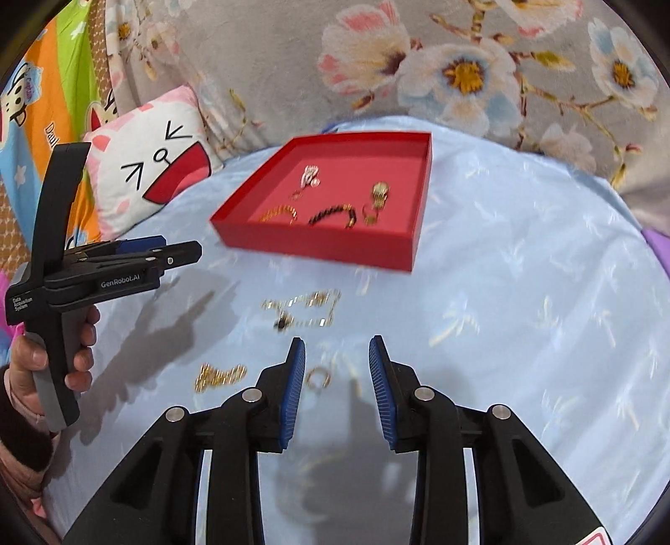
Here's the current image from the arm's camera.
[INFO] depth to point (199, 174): 51.6 cm.
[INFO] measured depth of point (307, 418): 15.6 cm.
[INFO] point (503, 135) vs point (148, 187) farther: Point (148, 187).
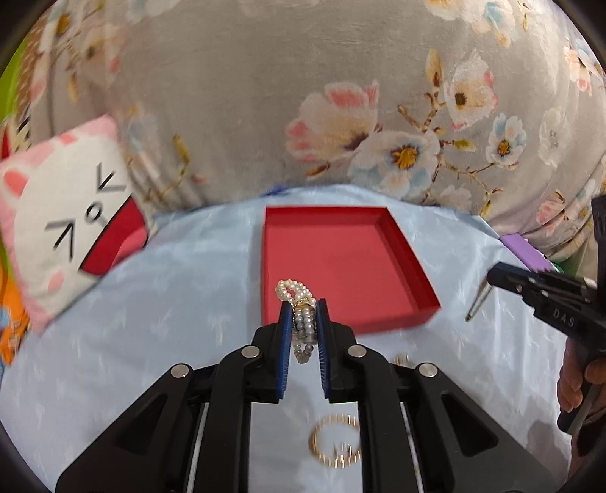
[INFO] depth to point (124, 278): 32.8 cm.
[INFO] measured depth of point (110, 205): 32.0 cm.
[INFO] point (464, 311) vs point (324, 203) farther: Point (324, 203).
